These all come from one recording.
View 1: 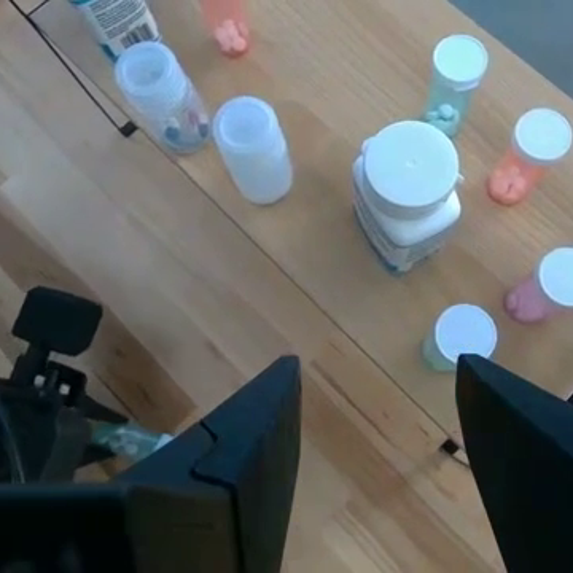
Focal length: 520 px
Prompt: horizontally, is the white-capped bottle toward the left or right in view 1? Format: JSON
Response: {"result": "right"}

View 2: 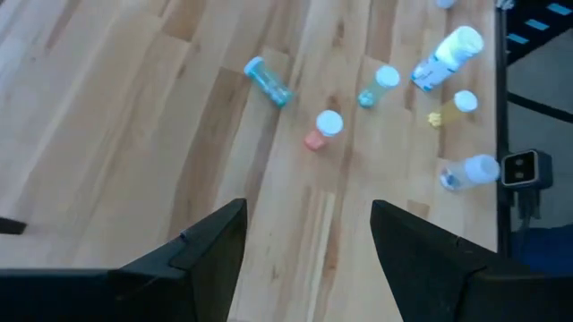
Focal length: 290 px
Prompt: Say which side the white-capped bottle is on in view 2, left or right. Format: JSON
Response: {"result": "right"}

